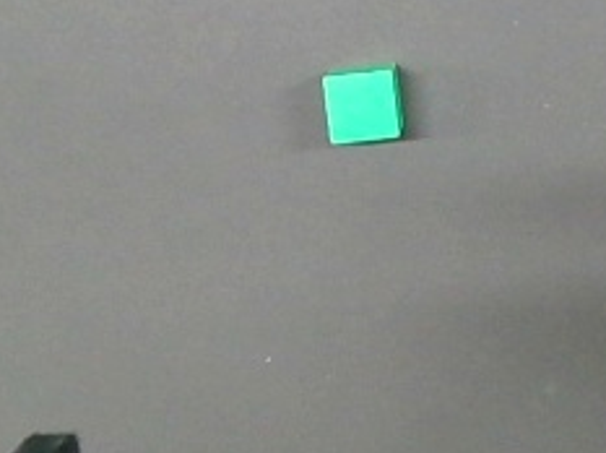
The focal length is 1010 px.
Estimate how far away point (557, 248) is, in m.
0.558
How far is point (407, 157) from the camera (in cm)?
55.1
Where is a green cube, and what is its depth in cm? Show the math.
Location: (362, 108)
Edge pixels: (323, 110), (403, 101)
Apparent size = √((403 - 323)² + (110 - 101)²) = 81 px
Actual size ≈ 4.3 cm
Depth = focal length × actual size / apparent size = 1010 × 4.3 / 81 = 53.6 cm
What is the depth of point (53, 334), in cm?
56.5
